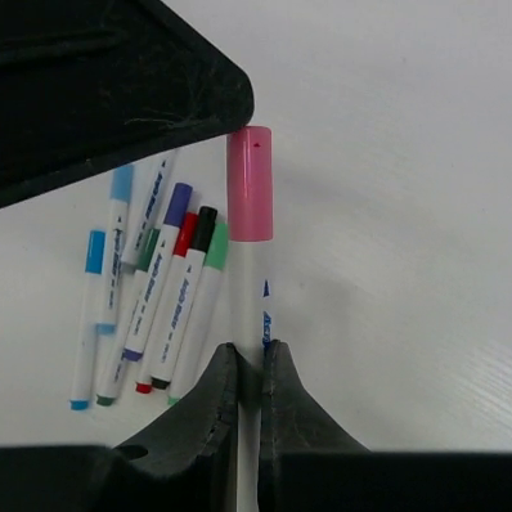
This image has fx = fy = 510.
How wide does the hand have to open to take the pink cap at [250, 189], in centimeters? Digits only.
1.2
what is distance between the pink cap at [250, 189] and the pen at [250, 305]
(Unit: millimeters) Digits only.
30
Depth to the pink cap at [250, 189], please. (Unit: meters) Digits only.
0.130
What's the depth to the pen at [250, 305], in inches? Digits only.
5.3
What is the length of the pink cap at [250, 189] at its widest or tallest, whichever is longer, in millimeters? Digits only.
29
